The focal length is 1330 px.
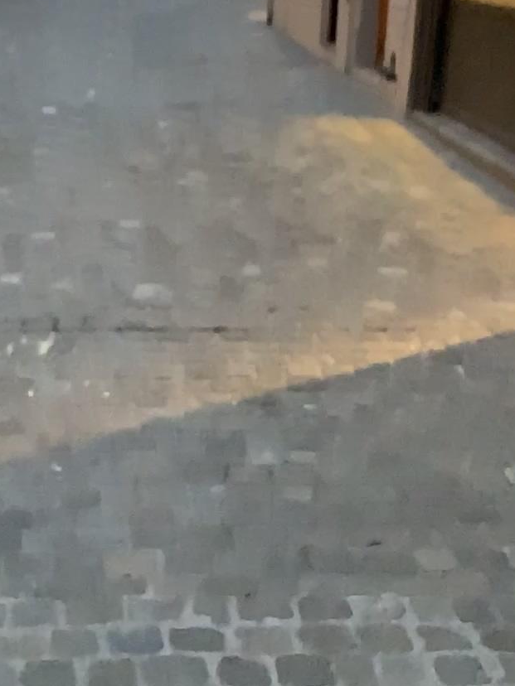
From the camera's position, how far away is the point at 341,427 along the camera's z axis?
319 cm

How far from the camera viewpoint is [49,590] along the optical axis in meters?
2.44

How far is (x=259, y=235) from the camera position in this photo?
4.68 m

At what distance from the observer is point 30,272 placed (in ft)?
13.8

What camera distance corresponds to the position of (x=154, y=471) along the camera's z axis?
2.93 meters

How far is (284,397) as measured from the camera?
3356 millimetres

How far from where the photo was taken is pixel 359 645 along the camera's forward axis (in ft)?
7.66

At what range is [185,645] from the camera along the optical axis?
230cm

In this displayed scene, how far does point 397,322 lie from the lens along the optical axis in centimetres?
390
